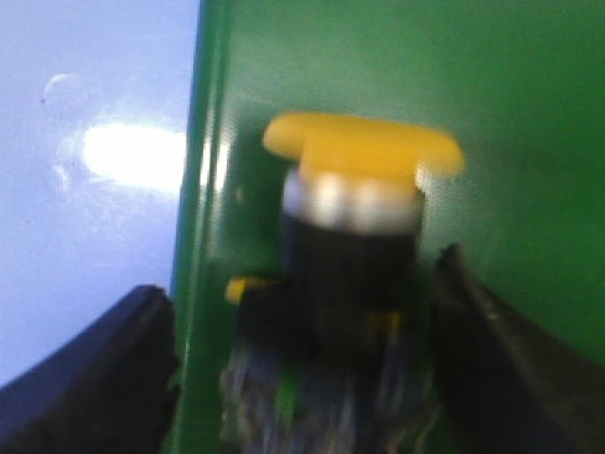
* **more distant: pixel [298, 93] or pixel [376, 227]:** pixel [298, 93]
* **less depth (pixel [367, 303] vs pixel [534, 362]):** pixel [534, 362]
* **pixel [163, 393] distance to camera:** 11.8 centimetres
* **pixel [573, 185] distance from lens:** 15.7 centimetres
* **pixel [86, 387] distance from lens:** 8.6 centimetres
